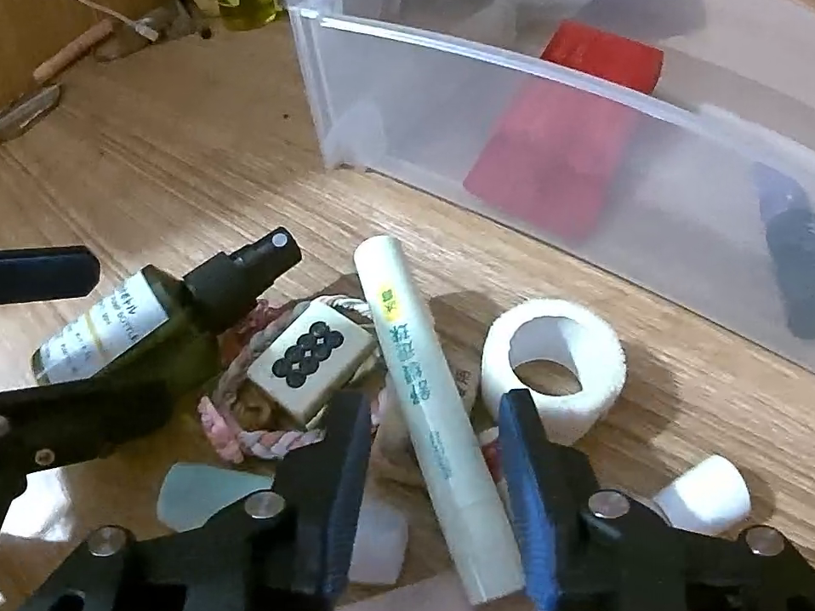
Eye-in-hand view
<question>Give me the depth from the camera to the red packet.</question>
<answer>6.2 inches</answer>
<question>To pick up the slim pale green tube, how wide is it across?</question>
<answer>0.6 inches</answer>
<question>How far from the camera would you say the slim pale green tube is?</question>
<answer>4.4 inches</answer>
